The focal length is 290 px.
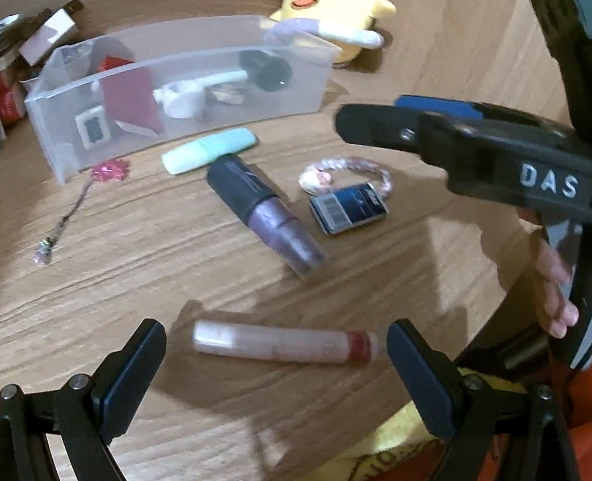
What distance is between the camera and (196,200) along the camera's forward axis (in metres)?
0.178

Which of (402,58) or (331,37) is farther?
(402,58)

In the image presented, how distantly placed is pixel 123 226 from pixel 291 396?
13.9 cm

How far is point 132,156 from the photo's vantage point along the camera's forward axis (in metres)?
0.194

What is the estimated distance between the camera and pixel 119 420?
0.195 ft

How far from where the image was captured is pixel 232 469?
0.092 meters

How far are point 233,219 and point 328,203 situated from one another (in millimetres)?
61

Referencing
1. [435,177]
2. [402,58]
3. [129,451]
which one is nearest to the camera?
[129,451]

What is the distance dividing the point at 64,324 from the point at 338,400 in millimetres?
148

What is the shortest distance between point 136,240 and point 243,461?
13.4 cm

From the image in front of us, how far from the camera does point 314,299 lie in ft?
0.495

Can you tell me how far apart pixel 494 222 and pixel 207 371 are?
10.60 inches

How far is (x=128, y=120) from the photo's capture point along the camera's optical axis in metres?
0.170

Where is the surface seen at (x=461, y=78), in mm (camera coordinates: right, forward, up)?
(227, 292, 216)

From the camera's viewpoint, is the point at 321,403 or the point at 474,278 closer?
the point at 321,403

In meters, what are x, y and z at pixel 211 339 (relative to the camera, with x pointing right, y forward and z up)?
(-0.037, 0.116, -0.043)

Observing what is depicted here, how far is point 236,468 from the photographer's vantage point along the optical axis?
3.65 inches

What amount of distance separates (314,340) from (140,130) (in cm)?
19.1

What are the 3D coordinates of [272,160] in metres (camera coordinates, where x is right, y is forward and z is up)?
(-0.018, 0.215, 0.062)

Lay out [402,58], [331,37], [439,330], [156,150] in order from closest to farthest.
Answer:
[439,330] < [156,150] < [331,37] < [402,58]

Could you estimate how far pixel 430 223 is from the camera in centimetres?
20.6

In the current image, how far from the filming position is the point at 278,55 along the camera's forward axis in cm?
19.6

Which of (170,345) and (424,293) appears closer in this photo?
(170,345)
